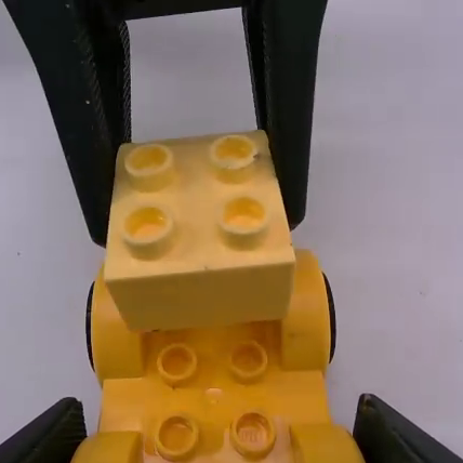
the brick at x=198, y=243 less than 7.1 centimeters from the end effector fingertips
yes
